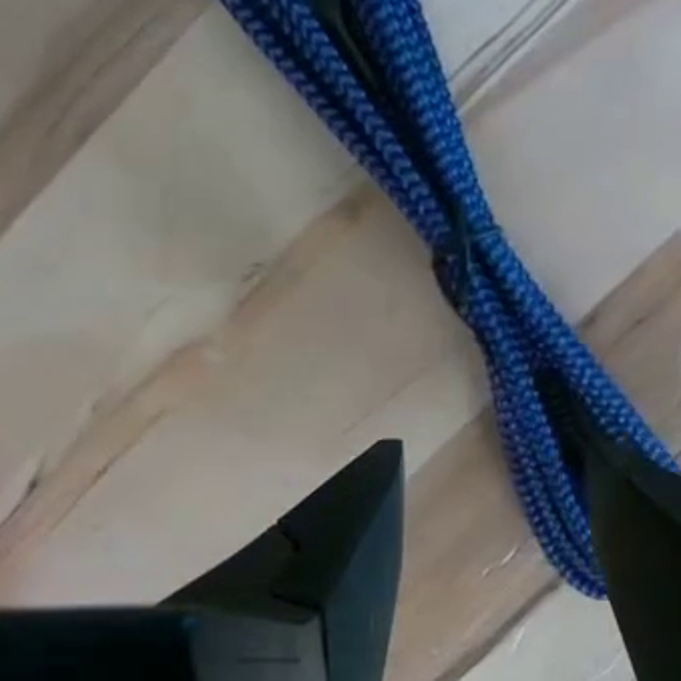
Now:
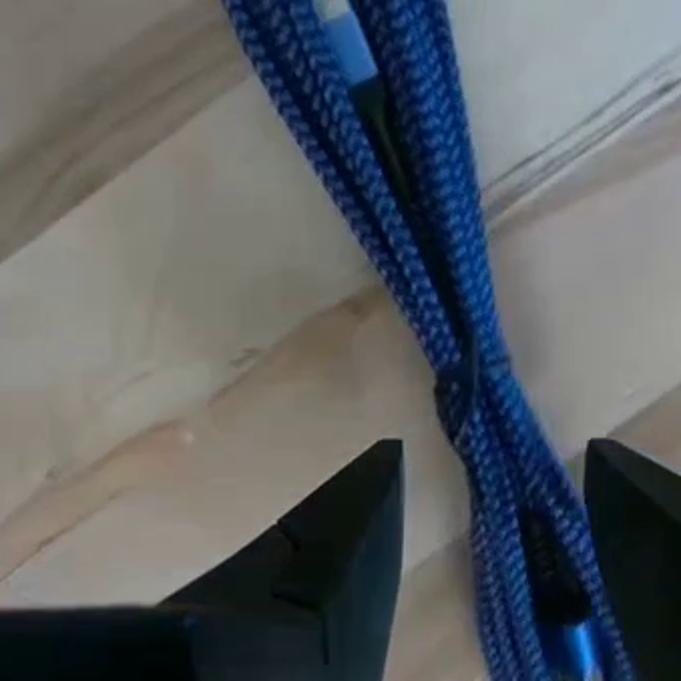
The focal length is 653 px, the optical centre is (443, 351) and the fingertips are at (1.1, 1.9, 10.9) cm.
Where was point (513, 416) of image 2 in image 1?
[510, 278]
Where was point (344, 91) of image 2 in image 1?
out of view
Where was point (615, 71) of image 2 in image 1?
out of view
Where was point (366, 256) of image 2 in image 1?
[348, 151]
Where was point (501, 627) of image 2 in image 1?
[539, 495]
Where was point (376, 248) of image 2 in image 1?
[355, 141]
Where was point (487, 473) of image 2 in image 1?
[494, 335]
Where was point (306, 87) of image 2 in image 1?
out of view
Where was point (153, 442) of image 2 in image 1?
[182, 365]
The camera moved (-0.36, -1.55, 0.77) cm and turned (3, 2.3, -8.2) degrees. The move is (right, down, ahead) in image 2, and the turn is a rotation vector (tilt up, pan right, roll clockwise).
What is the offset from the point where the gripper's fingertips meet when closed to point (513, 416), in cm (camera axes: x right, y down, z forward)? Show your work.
In image 1: (510, 278)
Lens distortion: small
Corrected for the turn = (510, 278) rotated by (-3, -2.3, 8.2) degrees = (491, 321)
Shift in y = 321 − 416 = -95 px
Pixels from centre = 321 − 351 = -30 px
Depth = (focal length × move down − pixels from centre × move ahead) ÷ shift = (653 × (-1.55) − (-30) × 0.77) ÷ (-95) = (-1012.15 − (-23.1)) ÷ (-95) = -989.05 ÷ (-95) = 10.4 cm
Right of the camera = (x − centre x) × depth ÷ focal length = (513 − 443) × 10.4 ÷ 653 = 1.1 cm
Down from the camera = (y − centre y) × depth ÷ focal length = (416 − 351) × 10.4 ÷ 653 = 1.0 cm
Offset = (right, down, depth) − fingertips = (1.1, 1.0, 10.4) − (1.1, 1.9, 10.9) = (0.0, -0.9, -0.5) cm
If I closed now, would that point be between the fingertips? yes
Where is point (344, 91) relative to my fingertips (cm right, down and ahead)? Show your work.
In image 1: out of view, so can't triangulate
Estimated depth ≈ 10.2 cm
Right of the camera = (x − centre x) × depth ÷ focal length = (344 − 443) × 10.2 ÷ 653 = -1.5 cm
Down from the camera = (y − centre y) × depth ÷ focal length = (91 − 351) × 10.2 ÷ 653 = -4.1 cm
Offset = (right, down, depth) − fingertips = (-1.5, -4.1, 10.2) − (1.1, 1.9, 10.9) = (-2.6, -6.0, -0.7) cm
If I closed now, would that point be between the fingertips? no
